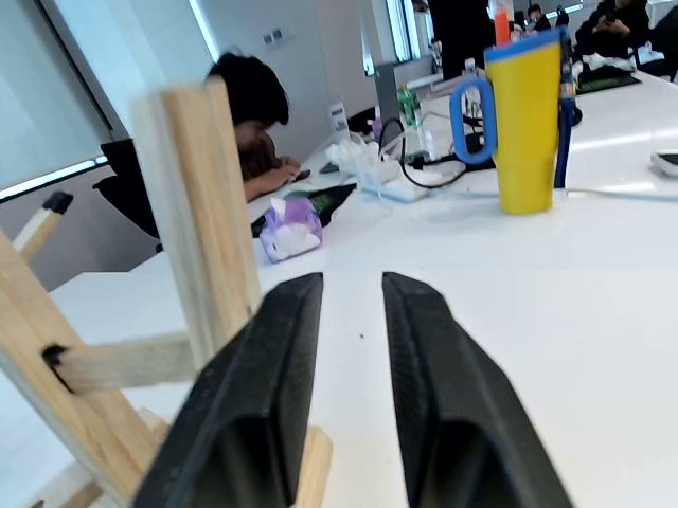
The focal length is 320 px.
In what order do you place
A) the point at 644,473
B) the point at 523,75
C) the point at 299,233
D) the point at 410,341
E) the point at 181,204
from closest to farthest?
the point at 410,341 → the point at 181,204 → the point at 644,473 → the point at 523,75 → the point at 299,233

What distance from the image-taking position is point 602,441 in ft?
0.63

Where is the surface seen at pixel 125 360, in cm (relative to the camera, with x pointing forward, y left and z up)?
(15.0, 10.1, -4.2)

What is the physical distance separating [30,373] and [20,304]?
0.03 m

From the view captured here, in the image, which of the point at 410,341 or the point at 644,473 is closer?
the point at 410,341

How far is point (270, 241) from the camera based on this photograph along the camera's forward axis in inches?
21.85

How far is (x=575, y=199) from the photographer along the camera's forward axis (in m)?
0.45

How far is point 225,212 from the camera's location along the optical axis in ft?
0.41

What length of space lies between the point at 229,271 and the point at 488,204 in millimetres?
491

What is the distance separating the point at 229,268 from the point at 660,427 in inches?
10.25

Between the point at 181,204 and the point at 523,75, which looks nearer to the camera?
the point at 181,204

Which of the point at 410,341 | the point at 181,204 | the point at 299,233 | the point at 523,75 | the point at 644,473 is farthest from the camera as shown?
the point at 299,233

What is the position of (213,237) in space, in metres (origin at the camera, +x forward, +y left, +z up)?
(0.120, 0.049, 0.012)

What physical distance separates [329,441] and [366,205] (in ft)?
1.74

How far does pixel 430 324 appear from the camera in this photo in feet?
0.22

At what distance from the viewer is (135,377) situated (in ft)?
0.50

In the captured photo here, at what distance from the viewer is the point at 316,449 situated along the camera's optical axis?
0.673 ft

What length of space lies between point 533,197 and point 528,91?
0.13m

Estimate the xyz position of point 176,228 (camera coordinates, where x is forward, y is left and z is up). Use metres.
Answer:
(0.118, 0.061, 0.015)

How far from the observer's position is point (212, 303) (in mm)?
124

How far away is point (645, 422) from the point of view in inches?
7.58

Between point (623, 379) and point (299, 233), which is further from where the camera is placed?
point (299, 233)

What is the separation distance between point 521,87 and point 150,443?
49.3 cm
